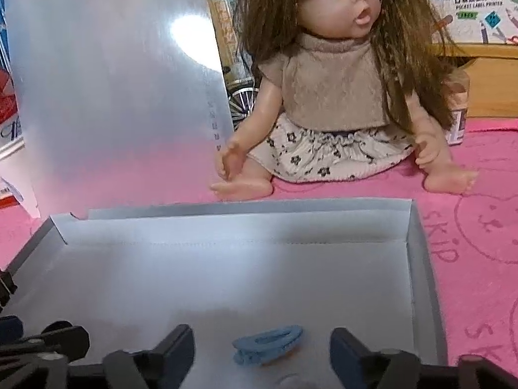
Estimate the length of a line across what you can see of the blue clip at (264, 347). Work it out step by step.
Real size ≈ 3.6 cm
Opposite edges: (234, 355), (301, 338)
Size in the image = √((301 − 234)² + (355 − 338)²) = 69 px
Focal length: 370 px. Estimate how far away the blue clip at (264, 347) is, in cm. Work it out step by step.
Depth = focal length × real size / size in the image = 370 × 3.6 / 69 = 19.3 cm
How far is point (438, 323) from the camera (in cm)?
15.2
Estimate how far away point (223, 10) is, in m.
0.309
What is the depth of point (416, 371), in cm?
8.3
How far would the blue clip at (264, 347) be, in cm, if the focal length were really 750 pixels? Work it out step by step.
Depth = focal length × real size / size in the image = 750 × 3.6 / 69 = 39.1 cm
